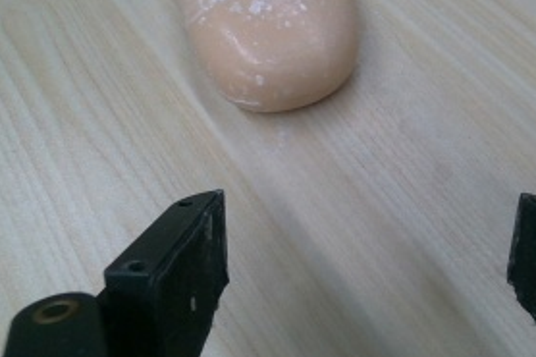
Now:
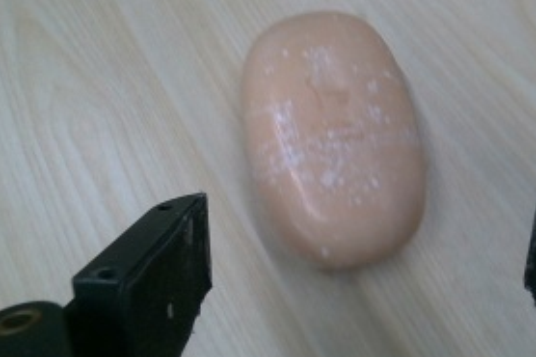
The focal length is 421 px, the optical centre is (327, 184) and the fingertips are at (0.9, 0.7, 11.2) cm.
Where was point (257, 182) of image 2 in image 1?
[189, 30]
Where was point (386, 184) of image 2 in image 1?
[314, 7]
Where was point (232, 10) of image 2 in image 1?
out of view
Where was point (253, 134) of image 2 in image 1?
out of view
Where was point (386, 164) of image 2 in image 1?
out of view
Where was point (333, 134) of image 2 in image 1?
out of view
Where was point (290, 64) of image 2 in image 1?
out of view
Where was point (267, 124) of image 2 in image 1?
out of view
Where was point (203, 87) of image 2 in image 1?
out of view
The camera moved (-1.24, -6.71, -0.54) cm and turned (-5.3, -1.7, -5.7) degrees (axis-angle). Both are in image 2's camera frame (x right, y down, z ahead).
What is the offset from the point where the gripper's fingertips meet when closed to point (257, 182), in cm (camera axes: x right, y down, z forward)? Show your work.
In image 1: (189, 30)
Lens distortion: small
Corrected for the turn = (189, 30) rotated by (5.3, 1.7, 5.7) degrees = (216, -27)
Shift in y = -27 - 182 = -209 px
Pixels from centre = -27 - 184 = -211 px
Depth = (focal length × move down - pixels from centre × move ahead) / shift = (421 × (-6.71) - (-211) × (-0.54)) / (-209) = (-2824.91 - 113.94) / (-209) = -2938.85 / (-209) = 14.1 cm
Right of the camera = (x - centre x) × depth / focal length = (257 - 327) × 14.1 / 421 = -2.3 cm
Down from the camera = (y - centre y) × depth / focal length = (182 - 184) × 14.1 / 421 = -0.1 cm
From the fingertips = (right, down, depth) - fingertips = (-2.3, -0.1, 14.1) - (0.9, 0.7, 11.2) = (-3.2, -0.8, 2.9) cm
Between the fingers? no
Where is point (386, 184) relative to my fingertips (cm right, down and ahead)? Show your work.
In image 1: (314, 7)
Lens distortion: small
Corrected for the turn = (314, 7) rotated by (5.3, 1.7, 5.7) degrees = (347, -41)
Shift in y = -41 - 184 = -225 px
Pixels from centre = -41 - 184 = -225 px
Depth = (focal length × move down - pixels from centre × move ahead) / shift = (421 × (-6.71) - (-225) × (-0.54)) / (-225) = (-2824.91 - 121.5) / (-225) = -2946.41 / (-225) = 13.1 cm
Right of the camera = (x - centre x) × depth / focal length = (386 - 327) × 13.1 / 421 = 1.8 cm
Down from the camera = (y - centre y) × depth / focal length = (184 - 184) × 13.1 / 421 = 0.0 cm
From the fingertips = (right, down, depth) - fingertips = (1.8, 0.0, 13.1) - (0.9, 0.7, 11.2) = (0.9, -0.7, 1.9) cm
Between the fingers? no
